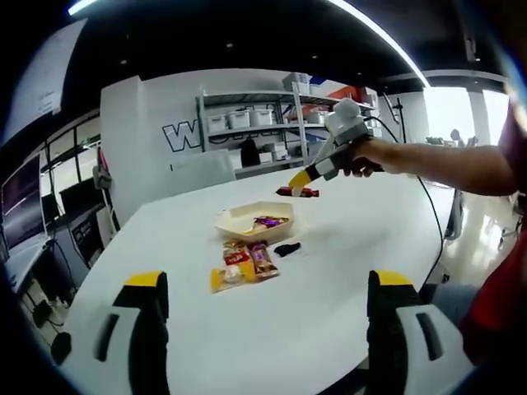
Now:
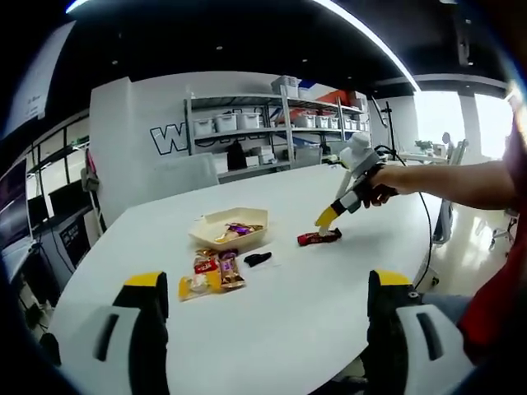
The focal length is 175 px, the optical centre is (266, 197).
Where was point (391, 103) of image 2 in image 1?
[402, 99]
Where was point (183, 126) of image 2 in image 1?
[195, 123]
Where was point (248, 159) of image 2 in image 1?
[261, 155]
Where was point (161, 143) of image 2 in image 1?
[174, 140]
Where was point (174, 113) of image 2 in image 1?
[187, 110]
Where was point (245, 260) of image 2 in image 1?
[276, 250]
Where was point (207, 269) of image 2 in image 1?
[238, 260]
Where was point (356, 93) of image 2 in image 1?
[367, 89]
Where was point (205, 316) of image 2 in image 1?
[241, 306]
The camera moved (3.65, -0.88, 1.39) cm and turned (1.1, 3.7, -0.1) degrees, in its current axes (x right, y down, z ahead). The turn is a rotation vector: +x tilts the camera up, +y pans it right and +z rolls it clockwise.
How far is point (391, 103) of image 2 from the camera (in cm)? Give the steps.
Same point in image 1: (402, 99)
Lens distortion: too large to triangulate
Depth by eye: about 399.0 cm
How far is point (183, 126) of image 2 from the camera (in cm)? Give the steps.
Same point in image 1: (195, 123)
Lens distortion: too large to triangulate
Depth by eye: about 240.4 cm
